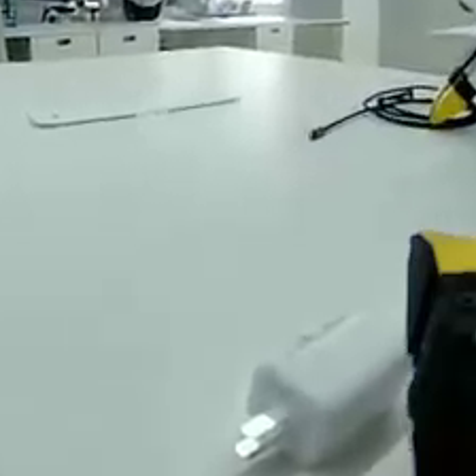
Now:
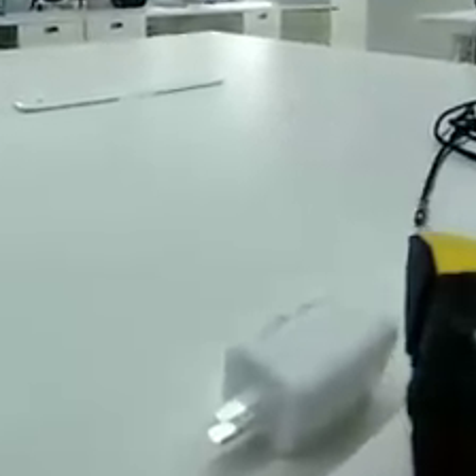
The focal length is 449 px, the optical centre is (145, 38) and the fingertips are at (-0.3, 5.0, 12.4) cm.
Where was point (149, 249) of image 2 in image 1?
[169, 268]
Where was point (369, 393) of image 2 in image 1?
[390, 408]
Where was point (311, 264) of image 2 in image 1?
[330, 282]
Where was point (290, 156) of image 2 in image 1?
[306, 174]
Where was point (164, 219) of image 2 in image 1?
[183, 238]
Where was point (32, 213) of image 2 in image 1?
[49, 229]
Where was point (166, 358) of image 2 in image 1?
[190, 374]
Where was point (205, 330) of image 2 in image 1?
[227, 347]
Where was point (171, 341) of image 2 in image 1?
[194, 357]
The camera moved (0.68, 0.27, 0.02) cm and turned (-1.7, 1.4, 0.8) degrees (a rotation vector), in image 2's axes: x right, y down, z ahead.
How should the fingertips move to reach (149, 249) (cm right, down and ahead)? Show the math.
Same point in image 1: (169, 268)
Lens distortion: too large to triangulate
Depth by eye ≈ 22.7 cm
Right of the camera ≈ 0.2 cm
Down from the camera ≈ 11.6 cm
Offset = (right, down, depth) - fingertips = (0.2, 11.6, 22.7) - (-0.3, 5.0, 12.4) = (0.5, 6.6, 10.3) cm
Would the fingertips close on that exact spot? no
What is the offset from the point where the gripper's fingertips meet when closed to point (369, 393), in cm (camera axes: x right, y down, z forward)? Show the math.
Same point in image 1: (390, 408)
Lens distortion: too large to triangulate
Depth by eye ≈ 9.8 cm
Right of the camera ≈ 7.4 cm
Down from the camera ≈ 11.7 cm
Offset = (right, down, depth) - fingertips = (7.4, 11.7, 9.8) - (-0.3, 5.0, 12.4) = (7.7, 6.7, -2.6) cm
Would the fingertips close on that exact spot? no
